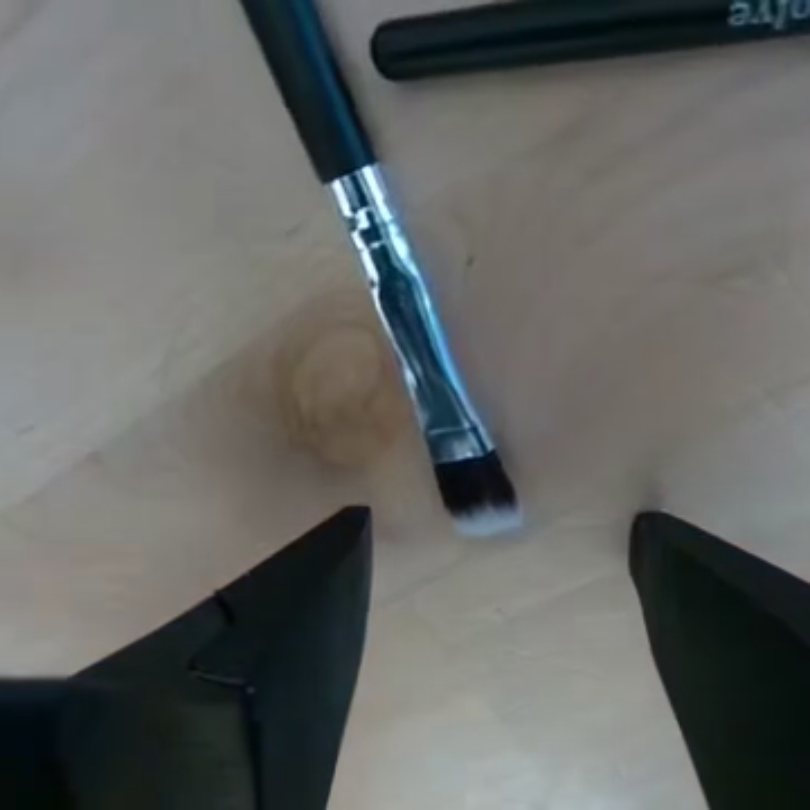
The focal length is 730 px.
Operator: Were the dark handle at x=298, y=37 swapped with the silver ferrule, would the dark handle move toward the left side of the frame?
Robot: no
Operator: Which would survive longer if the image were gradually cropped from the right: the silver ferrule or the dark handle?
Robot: the dark handle
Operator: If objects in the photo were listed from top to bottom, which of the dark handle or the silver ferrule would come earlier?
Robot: the dark handle
